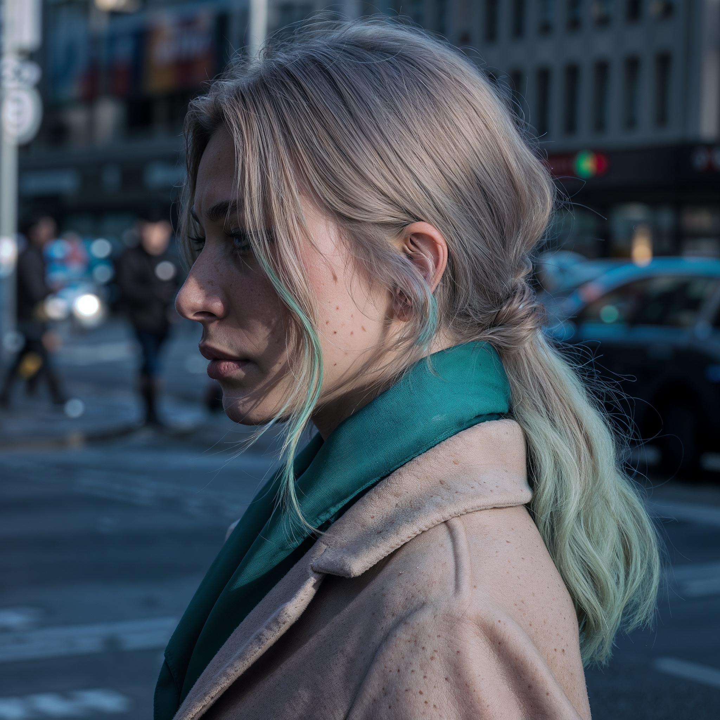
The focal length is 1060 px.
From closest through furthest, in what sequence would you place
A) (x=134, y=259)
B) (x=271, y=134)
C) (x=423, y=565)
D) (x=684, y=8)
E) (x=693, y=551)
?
1. (x=423, y=565)
2. (x=271, y=134)
3. (x=693, y=551)
4. (x=134, y=259)
5. (x=684, y=8)

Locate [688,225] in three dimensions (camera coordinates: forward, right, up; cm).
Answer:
(3303, 1024, 418)

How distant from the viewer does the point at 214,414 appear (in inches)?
504

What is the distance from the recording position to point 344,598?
1.25m

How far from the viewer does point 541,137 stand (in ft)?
6.47

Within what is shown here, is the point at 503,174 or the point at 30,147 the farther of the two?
the point at 30,147

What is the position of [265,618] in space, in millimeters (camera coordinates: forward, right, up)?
(1356, -120, -331)

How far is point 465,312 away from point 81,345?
21950 millimetres

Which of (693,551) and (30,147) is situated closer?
(693,551)

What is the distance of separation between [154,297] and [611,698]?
7987 millimetres

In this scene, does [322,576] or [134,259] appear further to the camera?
[134,259]

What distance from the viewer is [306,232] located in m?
1.37

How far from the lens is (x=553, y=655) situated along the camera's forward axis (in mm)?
1171

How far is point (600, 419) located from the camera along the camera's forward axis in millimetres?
1630

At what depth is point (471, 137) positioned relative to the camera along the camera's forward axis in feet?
4.62

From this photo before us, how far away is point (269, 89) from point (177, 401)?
521 inches

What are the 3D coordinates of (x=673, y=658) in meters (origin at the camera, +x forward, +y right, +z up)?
(4.73, 1.40, -1.34)

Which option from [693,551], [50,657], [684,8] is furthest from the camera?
[684,8]

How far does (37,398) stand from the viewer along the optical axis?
1380 centimetres

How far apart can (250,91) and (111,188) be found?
46.1 meters

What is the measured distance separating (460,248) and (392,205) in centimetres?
12

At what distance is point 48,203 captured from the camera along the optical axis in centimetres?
4978

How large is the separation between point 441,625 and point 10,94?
14.5 metres
